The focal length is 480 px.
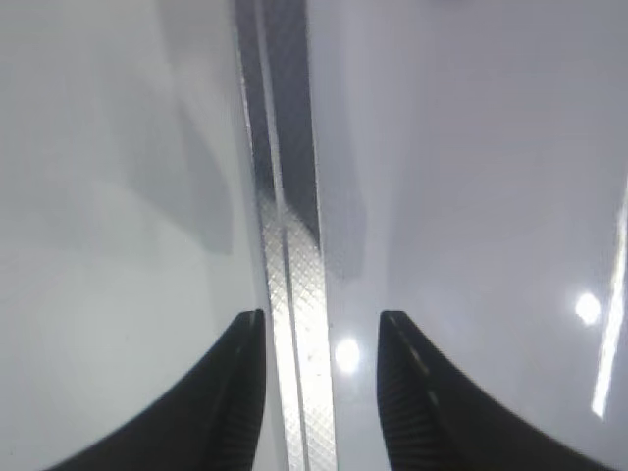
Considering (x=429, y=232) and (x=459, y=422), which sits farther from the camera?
(x=429, y=232)

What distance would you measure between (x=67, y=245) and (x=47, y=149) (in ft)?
0.096

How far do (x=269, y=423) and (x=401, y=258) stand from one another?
0.078 metres

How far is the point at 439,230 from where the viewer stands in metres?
0.155

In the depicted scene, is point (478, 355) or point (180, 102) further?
point (478, 355)

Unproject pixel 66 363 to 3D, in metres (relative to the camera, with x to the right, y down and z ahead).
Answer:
(-0.081, 0.047, 0.160)

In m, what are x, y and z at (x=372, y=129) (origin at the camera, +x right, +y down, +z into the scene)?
(0.017, -0.026, 0.139)

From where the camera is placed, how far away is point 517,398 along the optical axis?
190 millimetres

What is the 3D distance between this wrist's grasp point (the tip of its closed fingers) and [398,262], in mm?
50

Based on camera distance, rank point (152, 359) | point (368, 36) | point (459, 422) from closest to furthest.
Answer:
point (459, 422)
point (368, 36)
point (152, 359)

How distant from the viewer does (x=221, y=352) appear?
0.309ft

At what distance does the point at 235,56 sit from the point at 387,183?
57mm

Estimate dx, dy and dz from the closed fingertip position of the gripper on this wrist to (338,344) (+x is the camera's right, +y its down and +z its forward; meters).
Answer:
(0.006, 0.008, 0.047)

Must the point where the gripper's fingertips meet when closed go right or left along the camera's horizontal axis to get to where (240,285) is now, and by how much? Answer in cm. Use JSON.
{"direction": "left", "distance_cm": 2.7}

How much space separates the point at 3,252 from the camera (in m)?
0.142

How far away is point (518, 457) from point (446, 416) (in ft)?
0.041

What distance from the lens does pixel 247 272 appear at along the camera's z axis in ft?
0.512

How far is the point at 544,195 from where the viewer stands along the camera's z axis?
156 mm

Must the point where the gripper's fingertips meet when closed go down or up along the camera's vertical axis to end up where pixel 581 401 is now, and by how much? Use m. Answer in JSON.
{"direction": "down", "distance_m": 0.038}

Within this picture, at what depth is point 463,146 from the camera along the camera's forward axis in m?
0.145

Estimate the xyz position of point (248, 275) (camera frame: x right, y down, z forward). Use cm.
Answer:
(-2.1, 1.8, 15.6)

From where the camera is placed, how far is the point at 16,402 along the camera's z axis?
6.39 inches

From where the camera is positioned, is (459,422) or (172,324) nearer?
(459,422)

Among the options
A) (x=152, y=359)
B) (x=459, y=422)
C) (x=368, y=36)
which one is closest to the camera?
(x=459, y=422)

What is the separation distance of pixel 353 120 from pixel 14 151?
0.306 feet

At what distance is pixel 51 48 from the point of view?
124mm

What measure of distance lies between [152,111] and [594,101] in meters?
0.129
